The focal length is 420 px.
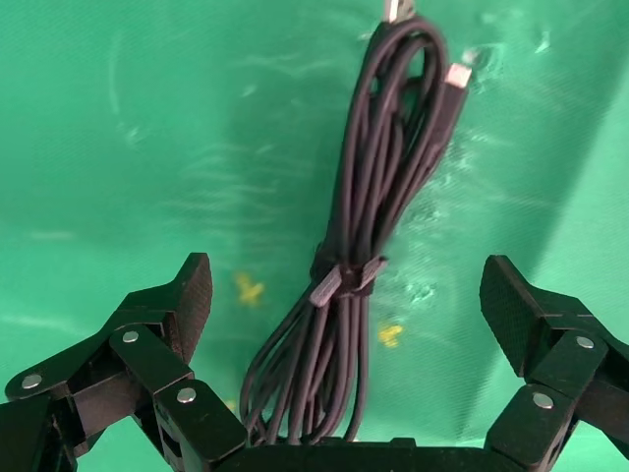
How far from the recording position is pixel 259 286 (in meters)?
0.190

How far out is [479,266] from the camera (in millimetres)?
182

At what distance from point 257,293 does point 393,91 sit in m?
0.105

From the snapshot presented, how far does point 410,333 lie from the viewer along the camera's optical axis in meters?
0.195

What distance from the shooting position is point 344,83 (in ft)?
0.513

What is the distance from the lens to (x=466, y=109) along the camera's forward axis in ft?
0.526

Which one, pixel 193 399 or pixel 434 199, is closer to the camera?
pixel 193 399

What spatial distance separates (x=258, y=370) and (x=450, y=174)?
0.377ft

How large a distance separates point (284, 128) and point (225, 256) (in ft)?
0.202

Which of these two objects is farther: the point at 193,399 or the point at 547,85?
the point at 547,85

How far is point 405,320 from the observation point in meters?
0.192

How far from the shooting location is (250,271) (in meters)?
0.188

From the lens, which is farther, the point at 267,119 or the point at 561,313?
the point at 267,119

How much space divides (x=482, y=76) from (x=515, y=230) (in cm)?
6.4

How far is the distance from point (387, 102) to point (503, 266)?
0.221 feet

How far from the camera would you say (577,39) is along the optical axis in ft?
0.486

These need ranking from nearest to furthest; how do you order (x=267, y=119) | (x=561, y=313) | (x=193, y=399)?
(x=193, y=399) → (x=561, y=313) → (x=267, y=119)

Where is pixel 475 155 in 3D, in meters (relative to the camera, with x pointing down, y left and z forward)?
(-0.032, -0.063, 0.166)

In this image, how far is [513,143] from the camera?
0.535ft

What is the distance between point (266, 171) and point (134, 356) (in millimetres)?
92

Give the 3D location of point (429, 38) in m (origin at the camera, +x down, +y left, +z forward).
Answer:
(-0.062, -0.037, 0.134)

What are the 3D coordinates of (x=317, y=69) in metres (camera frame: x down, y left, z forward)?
(-0.061, -0.001, 0.155)

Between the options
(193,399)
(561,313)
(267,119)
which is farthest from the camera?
(267,119)
